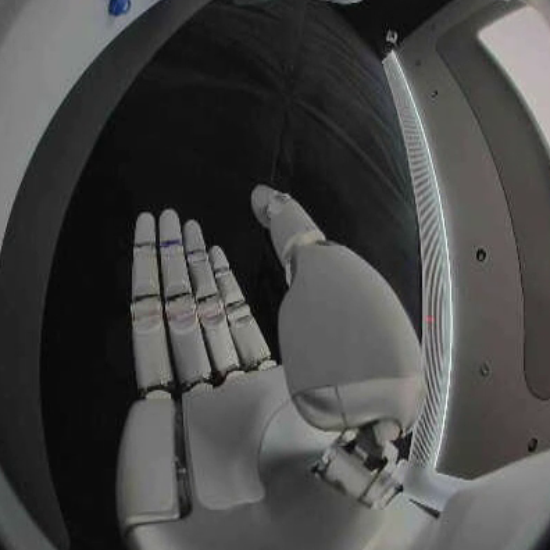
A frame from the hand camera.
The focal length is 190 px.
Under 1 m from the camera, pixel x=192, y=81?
Yes
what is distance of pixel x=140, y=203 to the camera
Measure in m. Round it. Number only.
0.43
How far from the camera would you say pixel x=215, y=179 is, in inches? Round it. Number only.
22
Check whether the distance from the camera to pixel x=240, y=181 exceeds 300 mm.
Yes
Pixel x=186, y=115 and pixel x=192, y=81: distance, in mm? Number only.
151
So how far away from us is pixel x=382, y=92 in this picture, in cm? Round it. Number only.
119
